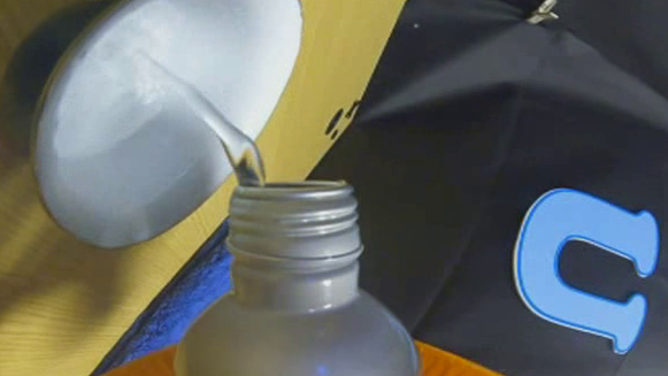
- Quick check: how far is point (x=259, y=227) from point (x=255, y=243) in centimetres? Reply in plain English.
- As the crow flies, point (x=259, y=227) to point (x=255, y=243) is 0.4 cm.
- Depth of point (x=304, y=259) from the viewer in centimetres? Reply in plain English.
- The distance from the camera to point (x=304, y=259) is 8.3 cm.
- What's the depth of point (x=255, y=243) in this frame in centimetres? Reply in plain English.
- Along the camera's viewing axis, point (x=255, y=243) is 8.4 cm out.
